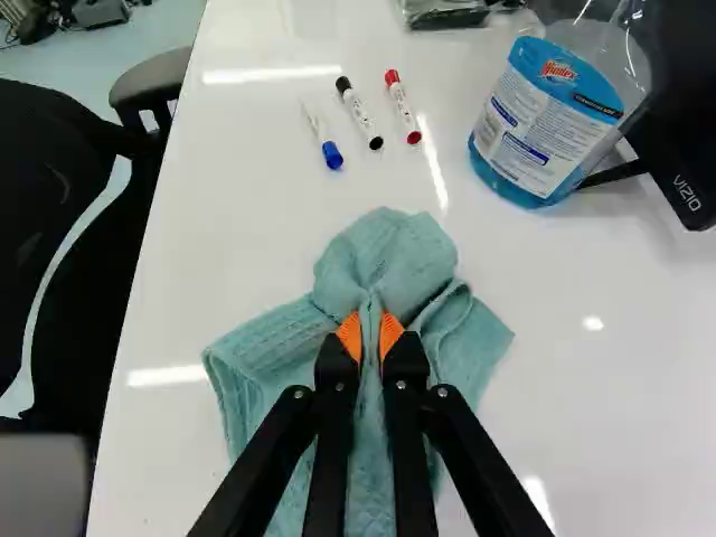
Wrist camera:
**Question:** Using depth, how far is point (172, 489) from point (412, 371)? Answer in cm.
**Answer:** 18 centimetres.

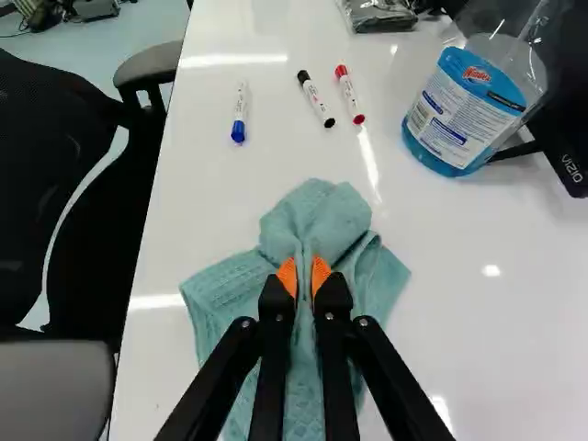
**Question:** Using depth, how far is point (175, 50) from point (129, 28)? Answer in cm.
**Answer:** 241 centimetres.

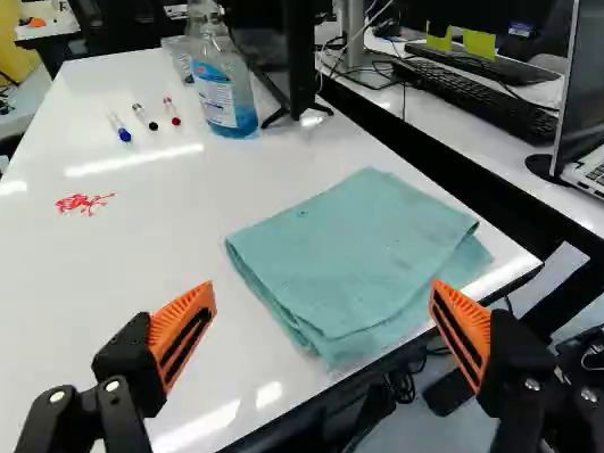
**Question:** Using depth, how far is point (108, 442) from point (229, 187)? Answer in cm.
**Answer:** 34 centimetres.

